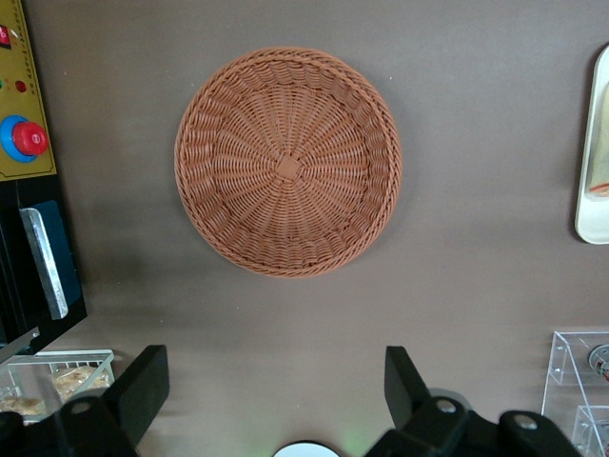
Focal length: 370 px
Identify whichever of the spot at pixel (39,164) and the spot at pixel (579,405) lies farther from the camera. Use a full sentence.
Seen from the camera, of the spot at pixel (39,164) and the spot at pixel (579,405) the further one is the spot at pixel (579,405).
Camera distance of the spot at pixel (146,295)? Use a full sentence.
Along the camera's viewing axis, the spot at pixel (146,295) is 23.8 inches out.
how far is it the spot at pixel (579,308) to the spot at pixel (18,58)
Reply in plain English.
Straight-line distance, the spot at pixel (579,308) to the spot at pixel (18,58): 33.8 inches.
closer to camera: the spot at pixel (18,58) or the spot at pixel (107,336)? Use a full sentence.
Checking the spot at pixel (18,58) against the spot at pixel (107,336), the one with less depth is the spot at pixel (18,58).
